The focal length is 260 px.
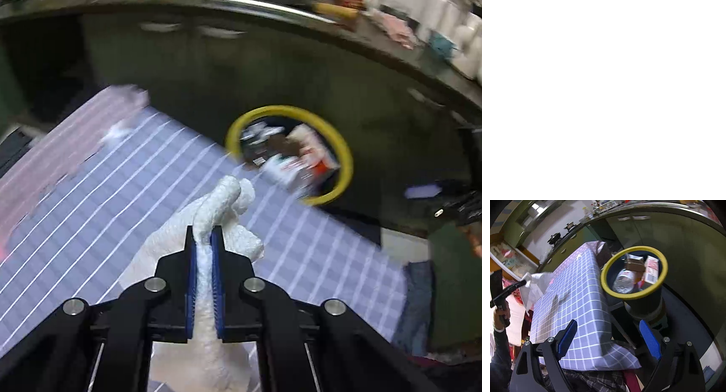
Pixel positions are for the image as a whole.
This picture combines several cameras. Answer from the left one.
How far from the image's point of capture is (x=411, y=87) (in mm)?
570

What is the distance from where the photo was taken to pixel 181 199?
323mm

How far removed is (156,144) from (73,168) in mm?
131

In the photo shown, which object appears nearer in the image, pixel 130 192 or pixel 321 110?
pixel 130 192

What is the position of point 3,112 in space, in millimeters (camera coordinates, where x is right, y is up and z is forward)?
(-1452, 486, 1033)

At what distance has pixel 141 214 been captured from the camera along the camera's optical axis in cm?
30.4

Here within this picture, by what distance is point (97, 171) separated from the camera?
12.74 inches

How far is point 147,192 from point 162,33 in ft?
1.833

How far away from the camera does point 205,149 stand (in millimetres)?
371

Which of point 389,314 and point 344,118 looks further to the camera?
point 344,118

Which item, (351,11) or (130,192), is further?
(351,11)

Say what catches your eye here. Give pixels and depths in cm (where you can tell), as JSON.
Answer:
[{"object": "crumpled white paper towel", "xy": [205, 300]}, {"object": "small white scrap", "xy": [117, 135], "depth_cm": 35.7}, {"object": "trash bin", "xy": [342, 143], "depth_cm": 48.8}]

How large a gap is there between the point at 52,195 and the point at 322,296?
0.377 m

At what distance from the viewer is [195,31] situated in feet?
1.962

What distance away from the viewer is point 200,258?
0.325 ft

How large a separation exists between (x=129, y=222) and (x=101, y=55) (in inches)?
29.48

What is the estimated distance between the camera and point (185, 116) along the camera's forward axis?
2.941 feet

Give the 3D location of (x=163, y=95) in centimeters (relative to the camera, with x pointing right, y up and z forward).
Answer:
(-26.3, 34.8, 82.5)
